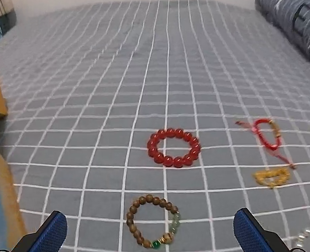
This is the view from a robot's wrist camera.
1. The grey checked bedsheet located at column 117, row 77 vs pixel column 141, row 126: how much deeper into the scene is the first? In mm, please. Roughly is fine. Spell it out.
one hundred thirty-two millimetres
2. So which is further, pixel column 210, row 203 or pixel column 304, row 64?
pixel column 304, row 64
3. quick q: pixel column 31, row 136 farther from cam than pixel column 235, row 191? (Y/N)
Y
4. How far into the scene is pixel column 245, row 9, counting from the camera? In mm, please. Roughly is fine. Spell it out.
nine hundred twenty-nine millimetres
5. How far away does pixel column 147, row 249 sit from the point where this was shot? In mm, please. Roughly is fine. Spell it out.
one hundred eighty-four millimetres
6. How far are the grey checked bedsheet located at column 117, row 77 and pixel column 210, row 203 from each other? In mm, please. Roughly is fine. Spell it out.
three hundred forty-four millimetres
